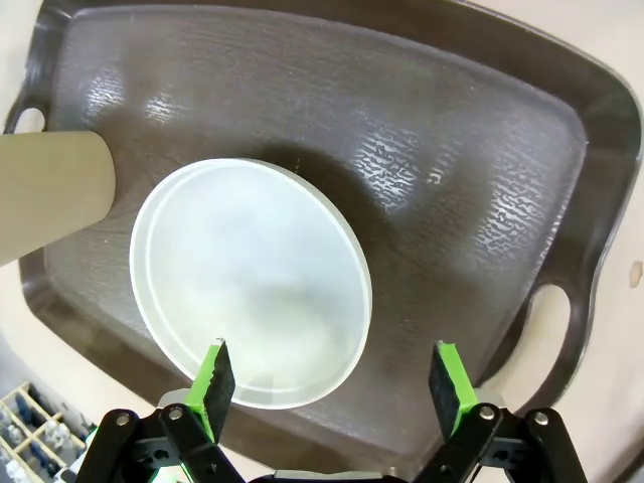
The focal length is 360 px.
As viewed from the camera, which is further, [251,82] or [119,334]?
[119,334]

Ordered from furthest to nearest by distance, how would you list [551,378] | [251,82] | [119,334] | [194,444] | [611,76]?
[119,334]
[251,82]
[551,378]
[611,76]
[194,444]

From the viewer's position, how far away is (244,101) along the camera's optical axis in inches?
6.96

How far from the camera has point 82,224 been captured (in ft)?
0.667

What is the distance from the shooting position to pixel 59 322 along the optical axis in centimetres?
26.3

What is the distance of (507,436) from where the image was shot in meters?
0.085

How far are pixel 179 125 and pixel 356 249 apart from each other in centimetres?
13.3

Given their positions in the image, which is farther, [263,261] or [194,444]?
[263,261]

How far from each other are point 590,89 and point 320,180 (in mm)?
136

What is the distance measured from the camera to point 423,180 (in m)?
0.166

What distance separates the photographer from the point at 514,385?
18.6 centimetres

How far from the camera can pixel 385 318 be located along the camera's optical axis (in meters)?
0.192

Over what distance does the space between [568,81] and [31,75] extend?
13.72 inches

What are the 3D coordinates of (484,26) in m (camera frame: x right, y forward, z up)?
(0.065, 0.120, 0.090)

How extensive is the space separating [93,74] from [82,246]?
0.132 metres

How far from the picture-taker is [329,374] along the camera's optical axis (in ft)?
0.501

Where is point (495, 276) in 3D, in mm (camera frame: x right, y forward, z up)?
(86, 169, -14)

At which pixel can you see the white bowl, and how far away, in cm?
[253,283], 19.1 cm
